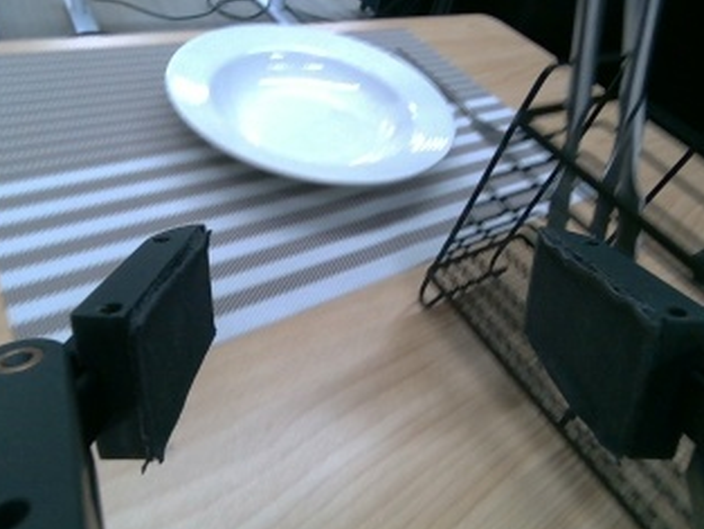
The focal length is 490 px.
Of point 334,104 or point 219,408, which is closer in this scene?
point 219,408

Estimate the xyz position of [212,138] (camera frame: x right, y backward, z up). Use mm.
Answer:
(-83, -288, 75)

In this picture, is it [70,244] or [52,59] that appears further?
[52,59]

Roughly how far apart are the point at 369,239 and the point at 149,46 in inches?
10.73

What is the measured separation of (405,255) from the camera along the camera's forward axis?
1.023 ft

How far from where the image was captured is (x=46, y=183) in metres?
0.283

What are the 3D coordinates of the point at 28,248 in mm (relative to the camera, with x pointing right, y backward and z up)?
(-170, -250, 8)

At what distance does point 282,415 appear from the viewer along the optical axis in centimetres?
22.2

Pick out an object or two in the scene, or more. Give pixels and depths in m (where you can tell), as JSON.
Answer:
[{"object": "striped placemat", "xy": [55, 165], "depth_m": 0.294}, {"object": "black wire rack", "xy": [525, 266]}, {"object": "white plate", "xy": [313, 97], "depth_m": 0.401}]

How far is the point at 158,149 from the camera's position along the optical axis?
0.326m

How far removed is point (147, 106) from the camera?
35.5 cm

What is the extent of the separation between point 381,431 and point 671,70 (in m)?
1.080

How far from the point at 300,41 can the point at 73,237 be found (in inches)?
10.00

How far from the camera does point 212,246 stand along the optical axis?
0.280 metres

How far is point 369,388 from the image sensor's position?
24.2 centimetres

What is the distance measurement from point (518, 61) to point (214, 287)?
47.9cm

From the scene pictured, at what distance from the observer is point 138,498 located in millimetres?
187

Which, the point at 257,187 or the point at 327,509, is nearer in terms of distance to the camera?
the point at 327,509
